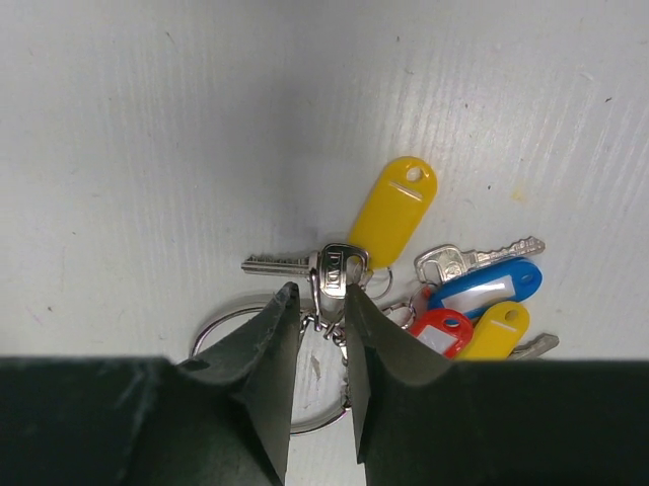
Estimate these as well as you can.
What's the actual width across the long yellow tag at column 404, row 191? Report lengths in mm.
Approximately 23 mm.
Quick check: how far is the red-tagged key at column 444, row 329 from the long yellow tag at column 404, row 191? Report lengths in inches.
About 2.4 in, straight-line.
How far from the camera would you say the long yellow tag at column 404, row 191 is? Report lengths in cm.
Roughly 15.3 cm from the viewpoint.
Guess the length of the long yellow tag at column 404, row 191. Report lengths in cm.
It measures roughly 4.2 cm.
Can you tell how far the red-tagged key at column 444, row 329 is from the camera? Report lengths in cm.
Its depth is about 16.5 cm.
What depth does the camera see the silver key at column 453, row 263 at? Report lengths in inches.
6.6 in or so.
